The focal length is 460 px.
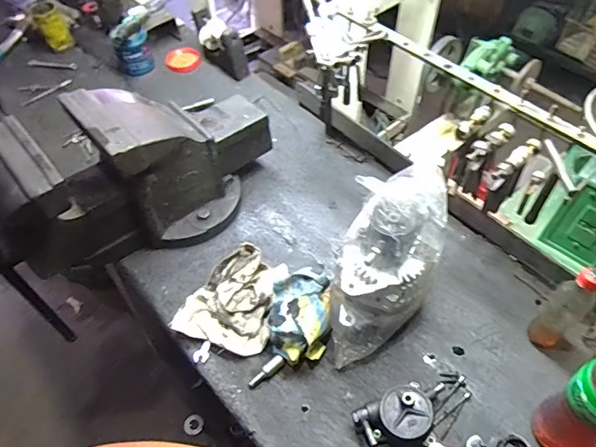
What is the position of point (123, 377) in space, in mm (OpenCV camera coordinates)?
(-605, 534, 1582)

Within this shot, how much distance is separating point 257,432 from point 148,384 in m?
1.030

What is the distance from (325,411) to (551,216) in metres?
0.600

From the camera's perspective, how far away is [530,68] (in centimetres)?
106.8

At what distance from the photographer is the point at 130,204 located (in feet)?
2.697

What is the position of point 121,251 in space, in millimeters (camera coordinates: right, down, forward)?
(-340, 55, 895)

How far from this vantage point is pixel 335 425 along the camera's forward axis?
0.708 meters

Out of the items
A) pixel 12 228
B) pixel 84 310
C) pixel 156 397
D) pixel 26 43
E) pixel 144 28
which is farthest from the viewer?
pixel 84 310

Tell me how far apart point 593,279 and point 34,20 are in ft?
4.814

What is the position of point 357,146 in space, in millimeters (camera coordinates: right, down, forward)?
(142, -181, 1094)

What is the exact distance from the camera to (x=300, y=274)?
2.455ft

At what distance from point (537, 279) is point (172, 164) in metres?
0.694

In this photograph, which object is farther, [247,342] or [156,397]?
[156,397]

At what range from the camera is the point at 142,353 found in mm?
1571

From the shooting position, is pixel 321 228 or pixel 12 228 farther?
pixel 321 228

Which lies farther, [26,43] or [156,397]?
[156,397]

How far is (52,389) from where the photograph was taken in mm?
1615

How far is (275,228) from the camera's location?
0.958 metres

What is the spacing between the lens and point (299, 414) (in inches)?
28.39

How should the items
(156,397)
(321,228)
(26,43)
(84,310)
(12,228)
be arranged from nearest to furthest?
(12,228) → (321,228) → (26,43) → (156,397) → (84,310)

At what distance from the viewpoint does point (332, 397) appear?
28.89 inches

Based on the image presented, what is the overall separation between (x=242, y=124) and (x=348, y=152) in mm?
278

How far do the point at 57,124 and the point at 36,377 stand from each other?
0.937m
